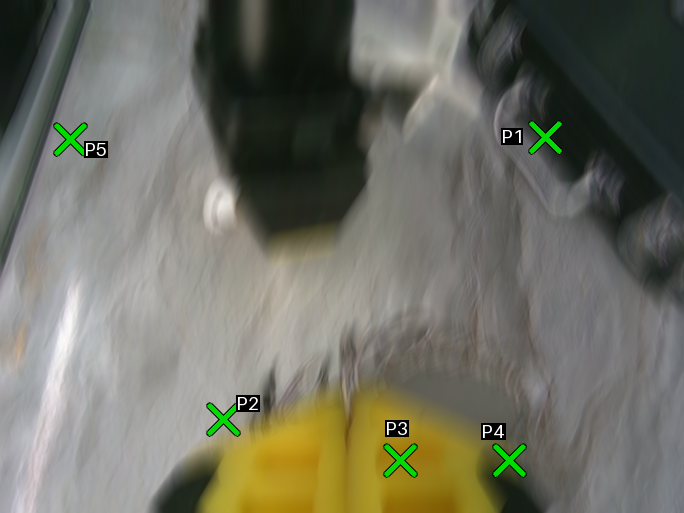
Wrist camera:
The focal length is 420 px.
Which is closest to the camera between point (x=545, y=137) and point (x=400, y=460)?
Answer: point (x=400, y=460)
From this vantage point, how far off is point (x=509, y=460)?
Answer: roughly 6.4 centimeters
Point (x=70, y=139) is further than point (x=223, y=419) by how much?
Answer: roughly 4.9 centimeters
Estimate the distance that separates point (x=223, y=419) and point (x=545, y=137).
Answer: roughly 32.6 centimeters
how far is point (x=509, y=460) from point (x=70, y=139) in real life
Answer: roughly 28.5 centimeters
